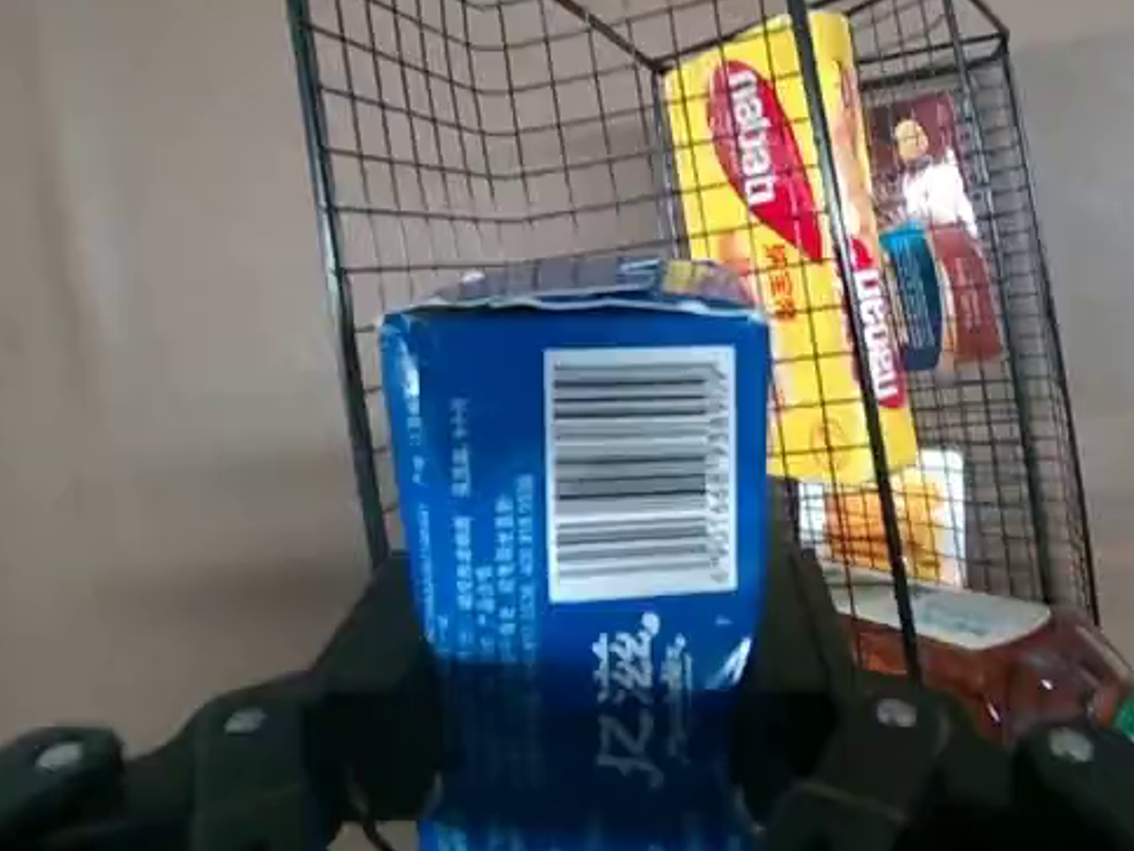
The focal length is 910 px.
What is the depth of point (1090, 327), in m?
0.550
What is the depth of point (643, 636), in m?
0.113
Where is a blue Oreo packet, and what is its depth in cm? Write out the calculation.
Location: (577, 402)
Opposite edges: (411, 557), (762, 557)
Size in pixels = 762 - 411 = 351 px
True size: about 4.3 cm
Distance from the camera = focal length * true size / size in pixels = 910 * 4.3 / 351 = 11.1 cm
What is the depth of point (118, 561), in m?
0.745
